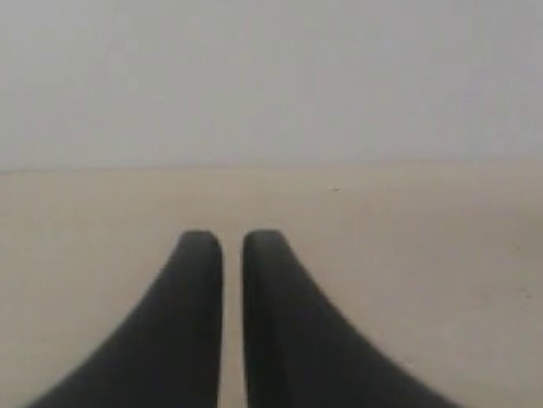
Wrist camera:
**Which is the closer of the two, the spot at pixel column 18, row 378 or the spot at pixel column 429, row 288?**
The spot at pixel column 18, row 378

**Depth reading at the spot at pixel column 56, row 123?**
Around 64.6 cm

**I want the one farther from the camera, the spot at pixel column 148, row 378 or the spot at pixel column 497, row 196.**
The spot at pixel column 497, row 196

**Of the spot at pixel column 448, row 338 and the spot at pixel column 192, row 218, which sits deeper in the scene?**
The spot at pixel column 192, row 218

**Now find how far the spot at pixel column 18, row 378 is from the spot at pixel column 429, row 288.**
Around 26.8 cm

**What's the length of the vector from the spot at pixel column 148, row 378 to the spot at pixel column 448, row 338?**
Around 44.3 cm

